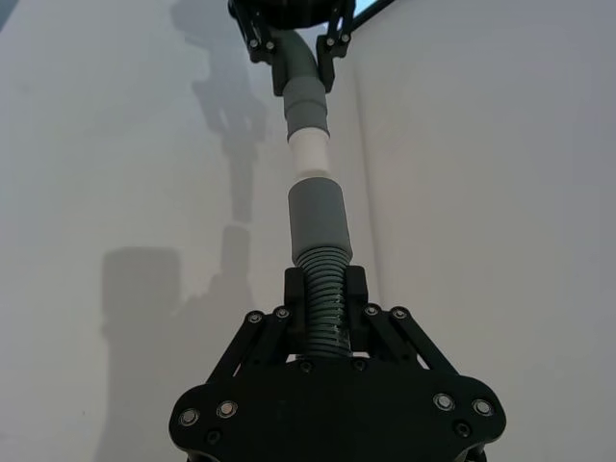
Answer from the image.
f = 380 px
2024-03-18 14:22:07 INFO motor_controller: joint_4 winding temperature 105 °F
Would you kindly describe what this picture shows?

Black grippers at the top and bottom of the view hold a line of joined grey and white tube pieces in front of a pale background.

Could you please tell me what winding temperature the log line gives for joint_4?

The winding temperature given for joint_4 is 105 °F.

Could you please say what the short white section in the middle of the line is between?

Two grey sleeves

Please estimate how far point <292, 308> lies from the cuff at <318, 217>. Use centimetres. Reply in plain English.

approx 4.6 centimetres

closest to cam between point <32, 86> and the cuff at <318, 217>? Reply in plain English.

It's the cuff at <318, 217>.

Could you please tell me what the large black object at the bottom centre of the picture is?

A robotic gripper

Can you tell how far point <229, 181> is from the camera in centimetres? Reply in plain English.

37.4 centimetres from the camera.

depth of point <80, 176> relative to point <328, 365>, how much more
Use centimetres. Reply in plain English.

The gap is 15.9 centimetres.

